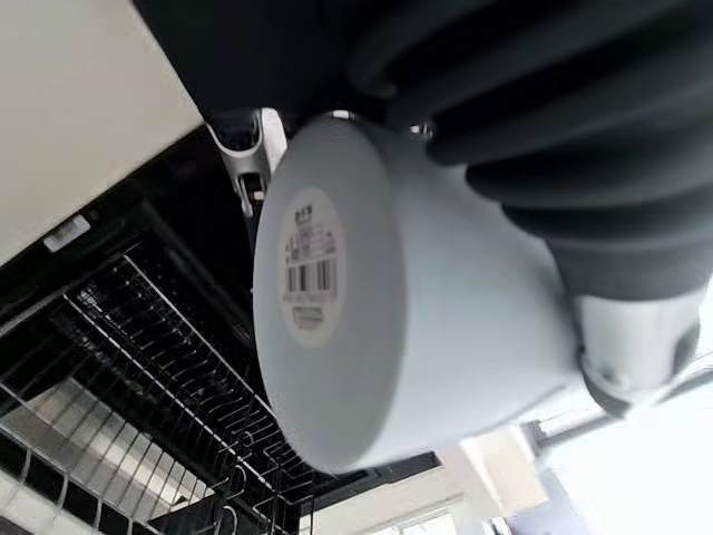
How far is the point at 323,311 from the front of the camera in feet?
0.275

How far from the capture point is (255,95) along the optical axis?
79 mm

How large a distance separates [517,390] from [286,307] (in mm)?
63

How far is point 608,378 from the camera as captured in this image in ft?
0.277

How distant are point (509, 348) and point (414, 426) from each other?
0.090ft

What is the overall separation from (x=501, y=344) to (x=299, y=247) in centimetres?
5.5

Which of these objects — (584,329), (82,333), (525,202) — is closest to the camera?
(525,202)

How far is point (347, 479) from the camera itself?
0.562 metres

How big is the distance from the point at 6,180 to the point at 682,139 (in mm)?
460

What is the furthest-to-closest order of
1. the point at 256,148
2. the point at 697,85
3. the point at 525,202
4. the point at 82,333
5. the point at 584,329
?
the point at 82,333 → the point at 256,148 → the point at 584,329 → the point at 525,202 → the point at 697,85

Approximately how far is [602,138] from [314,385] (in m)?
0.075

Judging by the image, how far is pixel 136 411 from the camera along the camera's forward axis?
1.554 feet

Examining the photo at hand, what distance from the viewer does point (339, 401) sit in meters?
0.080

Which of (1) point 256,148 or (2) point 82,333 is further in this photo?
(2) point 82,333

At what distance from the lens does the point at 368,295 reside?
0.072 m

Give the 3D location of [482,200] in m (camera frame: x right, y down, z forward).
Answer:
(0.026, -0.019, 0.075)

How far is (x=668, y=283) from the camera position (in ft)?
0.204

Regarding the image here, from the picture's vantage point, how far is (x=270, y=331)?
0.353 feet

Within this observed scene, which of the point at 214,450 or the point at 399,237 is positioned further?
the point at 214,450

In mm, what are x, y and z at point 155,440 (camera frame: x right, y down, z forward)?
(-286, 209, 481)

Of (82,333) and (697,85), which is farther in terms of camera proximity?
(82,333)

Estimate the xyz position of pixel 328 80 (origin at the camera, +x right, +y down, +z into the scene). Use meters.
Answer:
(-0.008, -0.045, 0.076)

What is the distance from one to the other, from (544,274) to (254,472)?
0.585 metres
